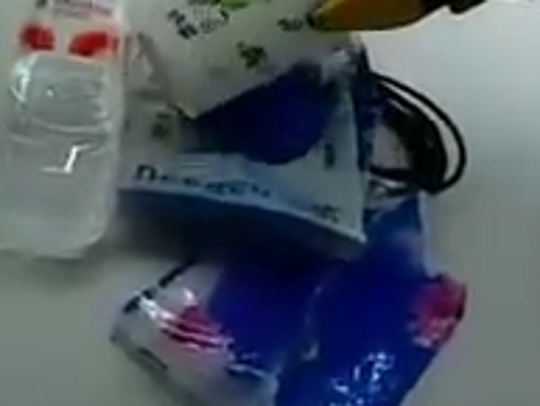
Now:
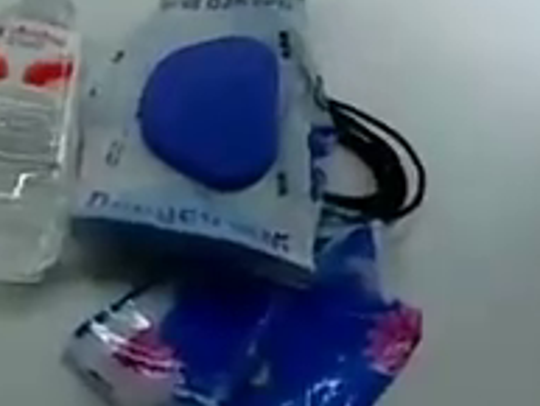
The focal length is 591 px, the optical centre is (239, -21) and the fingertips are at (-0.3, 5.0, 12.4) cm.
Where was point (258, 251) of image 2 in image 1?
[309, 222]
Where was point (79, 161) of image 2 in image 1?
[126, 133]
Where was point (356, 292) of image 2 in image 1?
[402, 265]
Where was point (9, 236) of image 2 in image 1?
[56, 211]
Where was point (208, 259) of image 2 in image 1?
[258, 231]
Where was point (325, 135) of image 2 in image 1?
[371, 107]
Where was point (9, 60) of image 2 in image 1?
[55, 31]
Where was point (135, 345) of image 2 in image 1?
[185, 321]
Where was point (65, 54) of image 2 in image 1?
[112, 24]
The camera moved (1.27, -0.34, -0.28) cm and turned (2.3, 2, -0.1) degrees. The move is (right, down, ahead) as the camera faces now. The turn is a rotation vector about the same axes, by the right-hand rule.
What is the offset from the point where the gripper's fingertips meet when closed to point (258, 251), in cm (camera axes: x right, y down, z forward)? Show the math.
Same point in image 1: (309, 222)
Lens distortion: too large to triangulate
Depth by eye ~ 21.9 cm
Right of the camera ~ 0.8 cm
Down from the camera ~ 10.9 cm
Offset = (right, down, depth) - fingertips = (0.8, 10.9, 21.9) - (-0.3, 5.0, 12.4) = (1.1, 5.9, 9.5) cm
Is that point where the fingertips would close? no
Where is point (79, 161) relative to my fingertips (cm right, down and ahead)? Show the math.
Same point in image 1: (126, 133)
Lens distortion: too large to triangulate
Depth by eye ~ 25.1 cm
Right of the camera ~ -7.2 cm
Down from the camera ~ 8.2 cm
Offset = (right, down, depth) - fingertips = (-7.2, 8.2, 25.1) - (-0.3, 5.0, 12.4) = (-6.9, 3.2, 12.7) cm
Is that point where the fingertips would close? no
